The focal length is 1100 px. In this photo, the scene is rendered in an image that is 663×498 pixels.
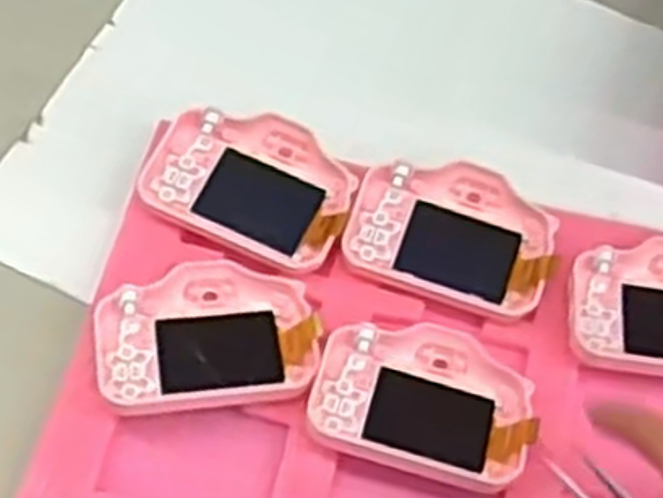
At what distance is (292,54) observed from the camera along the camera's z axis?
0.55m

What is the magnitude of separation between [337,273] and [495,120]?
133 mm

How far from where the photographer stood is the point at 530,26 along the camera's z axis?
1.785 feet

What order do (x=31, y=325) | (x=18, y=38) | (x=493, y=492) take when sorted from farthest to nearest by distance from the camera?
(x=18, y=38)
(x=31, y=325)
(x=493, y=492)

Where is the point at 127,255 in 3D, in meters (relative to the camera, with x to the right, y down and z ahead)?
(-0.084, 0.003, 0.459)

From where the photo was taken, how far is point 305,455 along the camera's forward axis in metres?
0.42

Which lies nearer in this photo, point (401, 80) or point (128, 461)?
point (128, 461)

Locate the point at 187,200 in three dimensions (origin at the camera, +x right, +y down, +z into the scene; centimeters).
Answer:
(-6.0, -2.0, 46.5)

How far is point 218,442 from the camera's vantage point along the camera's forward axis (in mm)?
428

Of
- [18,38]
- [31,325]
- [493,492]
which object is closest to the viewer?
[493,492]

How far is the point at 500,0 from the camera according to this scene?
548 millimetres

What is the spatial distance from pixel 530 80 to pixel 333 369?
0.644 ft

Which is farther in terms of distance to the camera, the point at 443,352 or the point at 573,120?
the point at 573,120

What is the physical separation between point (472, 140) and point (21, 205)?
0.21 m

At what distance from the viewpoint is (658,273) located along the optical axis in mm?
459

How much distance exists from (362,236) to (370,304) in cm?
2.9

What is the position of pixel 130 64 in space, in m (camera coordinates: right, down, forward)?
(-0.094, -0.087, 0.522)

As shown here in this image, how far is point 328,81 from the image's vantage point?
54.7 cm

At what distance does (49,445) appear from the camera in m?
0.42

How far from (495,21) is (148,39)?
170 mm

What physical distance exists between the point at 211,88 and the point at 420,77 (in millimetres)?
104

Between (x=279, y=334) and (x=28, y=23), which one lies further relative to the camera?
(x=28, y=23)

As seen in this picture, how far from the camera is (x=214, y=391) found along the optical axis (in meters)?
0.43
